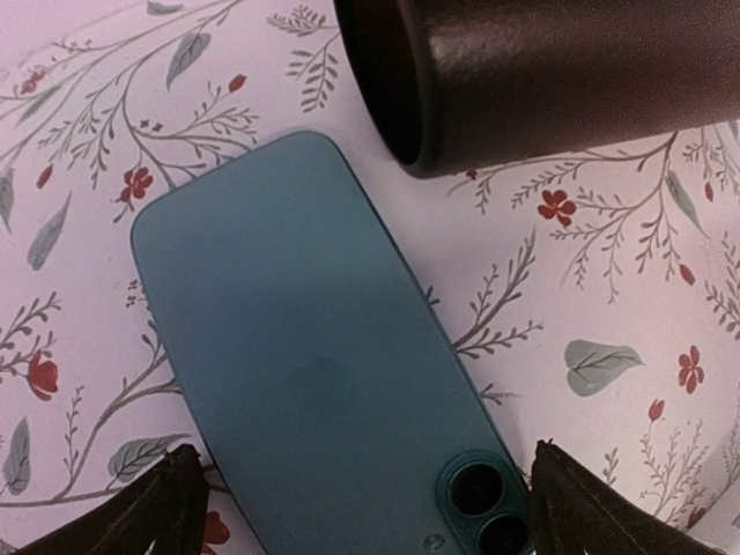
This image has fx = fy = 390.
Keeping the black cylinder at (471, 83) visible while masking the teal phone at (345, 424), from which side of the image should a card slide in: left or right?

left

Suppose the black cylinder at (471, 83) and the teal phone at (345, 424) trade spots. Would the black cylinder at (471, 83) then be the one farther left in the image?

yes

